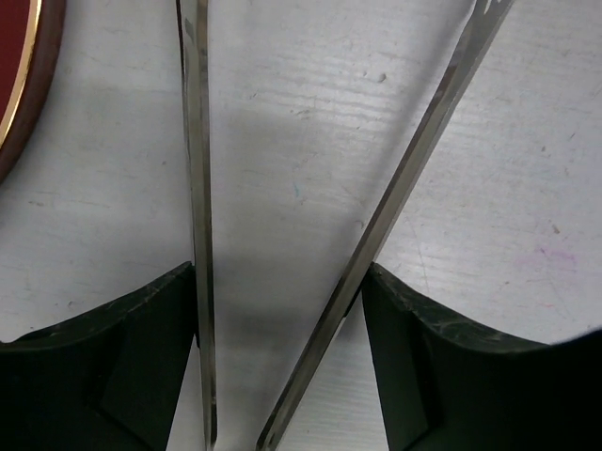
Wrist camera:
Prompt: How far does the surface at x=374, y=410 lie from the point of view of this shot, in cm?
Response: 17.0

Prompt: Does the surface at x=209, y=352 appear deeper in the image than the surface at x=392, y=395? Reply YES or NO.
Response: YES

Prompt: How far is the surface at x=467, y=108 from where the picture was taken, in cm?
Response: 13.9

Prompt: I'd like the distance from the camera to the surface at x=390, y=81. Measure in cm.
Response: 13.6

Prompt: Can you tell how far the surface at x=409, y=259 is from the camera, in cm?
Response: 15.3

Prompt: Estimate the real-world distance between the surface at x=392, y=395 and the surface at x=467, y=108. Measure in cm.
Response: 10.6

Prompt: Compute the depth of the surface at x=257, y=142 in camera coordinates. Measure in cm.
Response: 14.0

